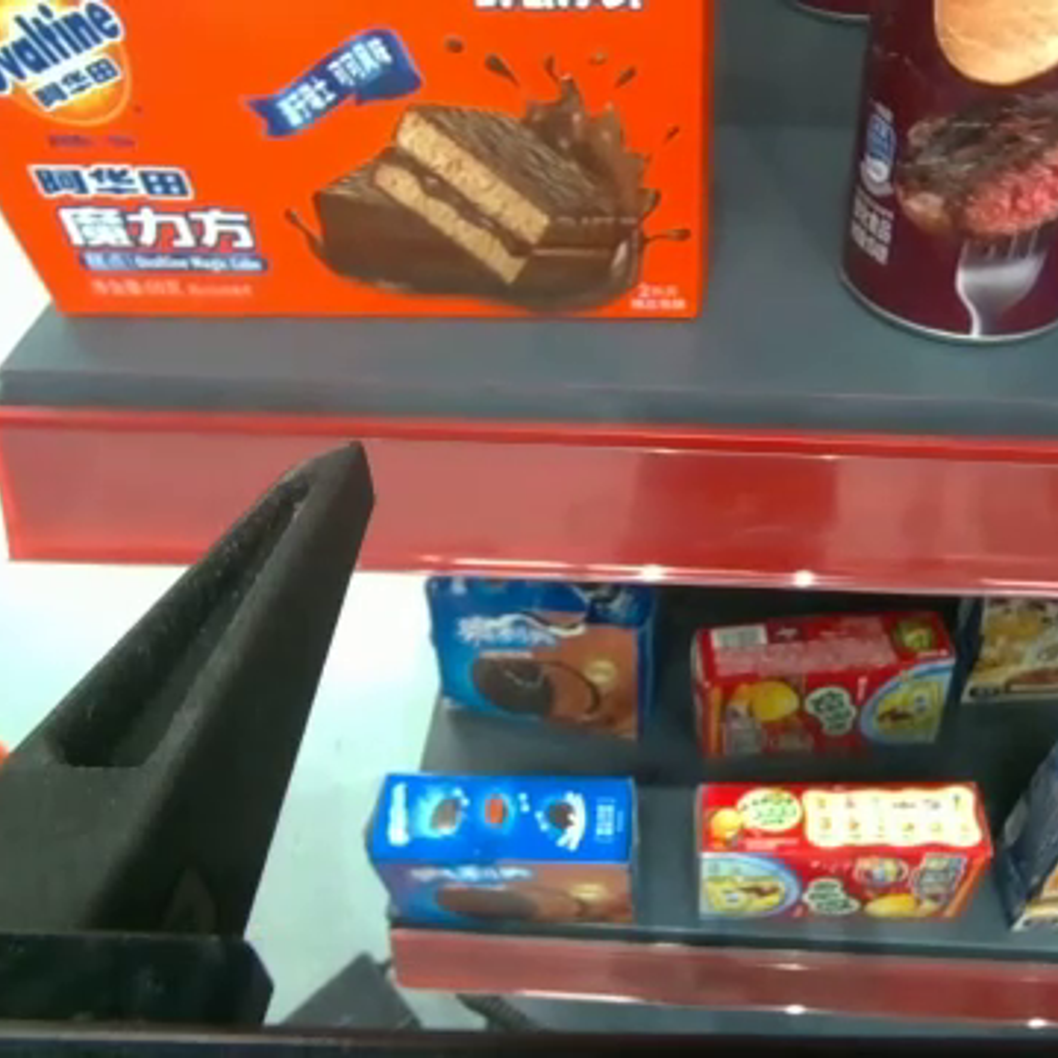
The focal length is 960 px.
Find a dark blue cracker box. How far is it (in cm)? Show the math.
Location: (495, 850)
Endpoints: (368, 848), (632, 855)
Apparent span = sqrt((632 - 368)**2 + (855 - 848)**2) = 264 px
Real span ~ 13.2 cm
Distance from the camera = focal length * real span / apparent span = 960 * 13.2 / 264 = 48.0 cm
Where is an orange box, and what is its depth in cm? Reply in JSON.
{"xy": [377, 157], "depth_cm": 21.9}
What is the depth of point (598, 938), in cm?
52.4
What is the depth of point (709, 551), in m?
0.239
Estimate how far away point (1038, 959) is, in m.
0.508
